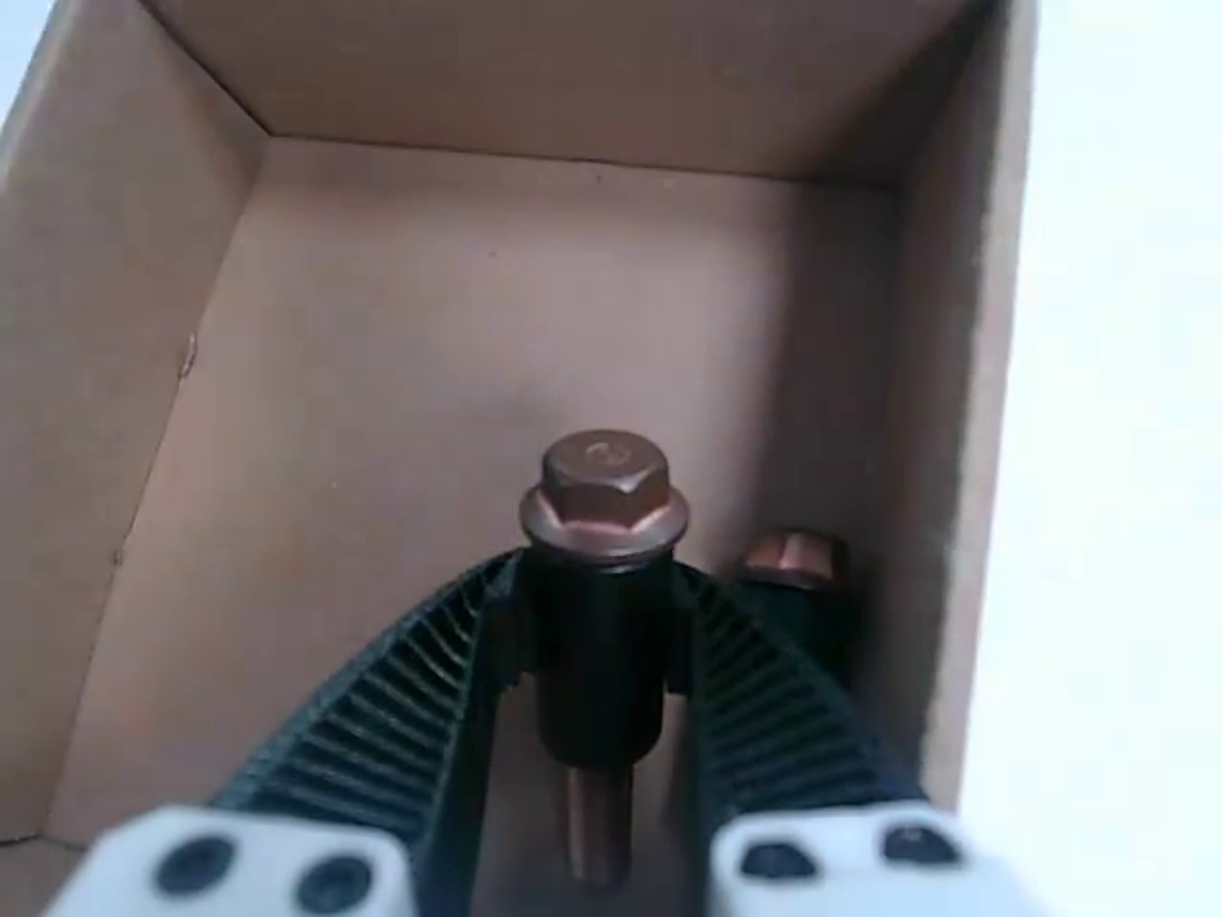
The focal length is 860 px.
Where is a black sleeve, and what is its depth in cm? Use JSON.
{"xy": [594, 661], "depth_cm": 12.0}
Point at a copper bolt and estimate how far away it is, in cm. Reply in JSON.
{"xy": [606, 488], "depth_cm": 11.1}
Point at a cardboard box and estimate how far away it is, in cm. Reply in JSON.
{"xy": [438, 363], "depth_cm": 17.2}
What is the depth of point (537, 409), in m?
0.165
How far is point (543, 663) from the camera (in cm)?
12.6
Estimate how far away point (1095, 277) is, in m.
0.155
